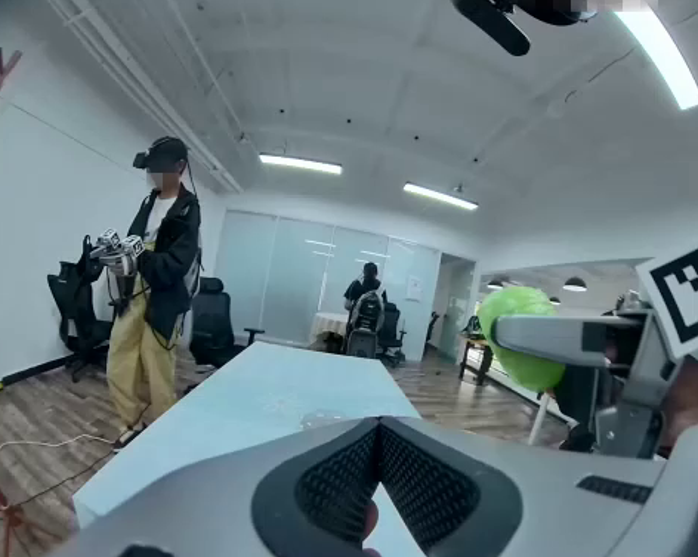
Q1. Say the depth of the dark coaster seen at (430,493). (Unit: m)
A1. I don't see the dark coaster anywhere in the frame.

Q2. Give the pixel coordinates of any table.
A2. (266,398)

Q3. camera to the point at (314,206) distance pls
(Unit: m)
A3. approximately 4.10 meters

Q4. Depth to the point at (459,141), please. (Unit: m)
A4. approximately 2.97 meters

